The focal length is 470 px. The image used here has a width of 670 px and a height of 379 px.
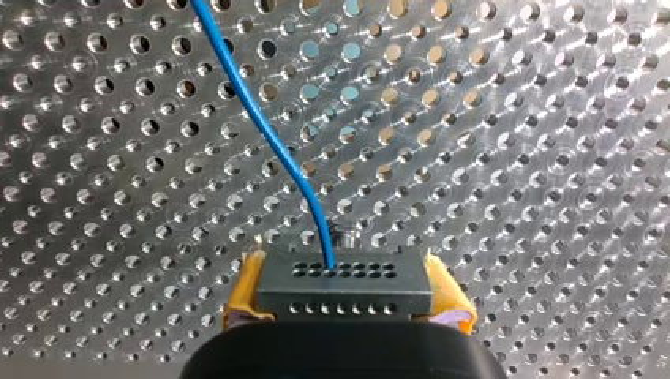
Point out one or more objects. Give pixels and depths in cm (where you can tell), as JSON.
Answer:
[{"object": "blue cable", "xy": [269, 135]}, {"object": "grey connector", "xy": [343, 283], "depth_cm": 11.1}]

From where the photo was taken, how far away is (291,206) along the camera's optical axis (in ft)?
0.854

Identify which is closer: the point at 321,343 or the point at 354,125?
the point at 321,343

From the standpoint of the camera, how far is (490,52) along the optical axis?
226mm

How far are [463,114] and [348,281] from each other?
0.153 metres

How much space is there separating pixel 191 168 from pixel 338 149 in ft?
0.260

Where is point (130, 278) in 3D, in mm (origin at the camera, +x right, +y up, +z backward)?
(-122, -45, -281)

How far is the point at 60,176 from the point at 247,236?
10.3 cm

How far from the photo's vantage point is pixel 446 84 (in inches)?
9.14

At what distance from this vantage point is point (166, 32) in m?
0.224

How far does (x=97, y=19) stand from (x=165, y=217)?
4.07 inches

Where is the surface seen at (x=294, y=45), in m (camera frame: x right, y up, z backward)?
(-0.020, 0.075, -0.226)

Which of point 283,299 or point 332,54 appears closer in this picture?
point 283,299

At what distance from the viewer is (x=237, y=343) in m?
0.082

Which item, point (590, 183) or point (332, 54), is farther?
point (590, 183)

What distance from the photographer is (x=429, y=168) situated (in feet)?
0.821

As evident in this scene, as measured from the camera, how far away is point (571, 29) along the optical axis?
0.724 ft

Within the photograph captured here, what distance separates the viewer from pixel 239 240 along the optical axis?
0.885 feet
